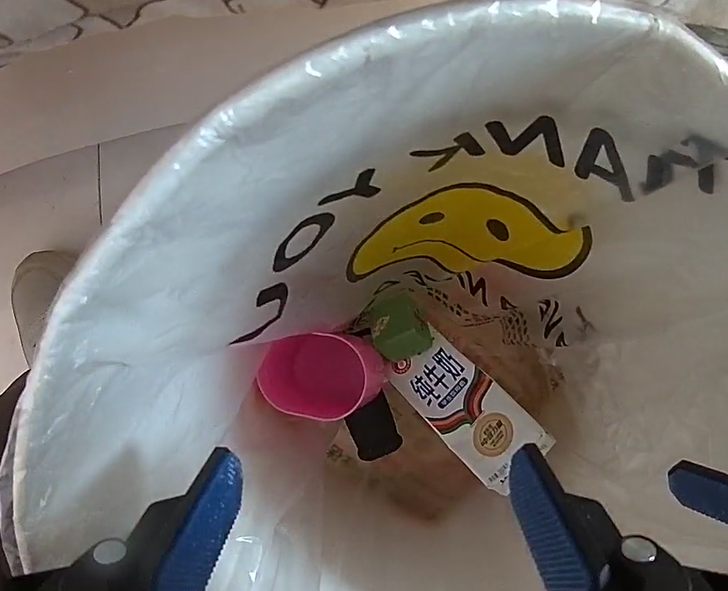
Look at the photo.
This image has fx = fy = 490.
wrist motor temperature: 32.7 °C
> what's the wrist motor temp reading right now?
The wrist motor temperature is 32.7 °C.
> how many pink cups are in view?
There is one pink cup.
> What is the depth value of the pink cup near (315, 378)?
27.2cm.
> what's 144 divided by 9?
144 divided by 9 is 16.
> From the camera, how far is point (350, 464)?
31.5cm.
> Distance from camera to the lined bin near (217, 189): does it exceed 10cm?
No.
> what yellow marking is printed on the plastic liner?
It has a yellow smiley face with a black outline.
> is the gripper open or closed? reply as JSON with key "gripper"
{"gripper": "open"}
